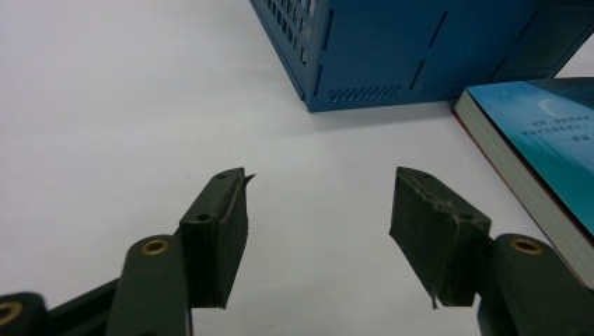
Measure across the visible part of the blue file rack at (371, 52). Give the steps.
True size ~ 26.6 cm
Opposite edges: (279, 56), (570, 56)
Apparent size = 570 - 279 = 291 px
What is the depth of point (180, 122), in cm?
21.2
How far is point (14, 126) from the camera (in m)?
0.191
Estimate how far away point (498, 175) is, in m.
0.216
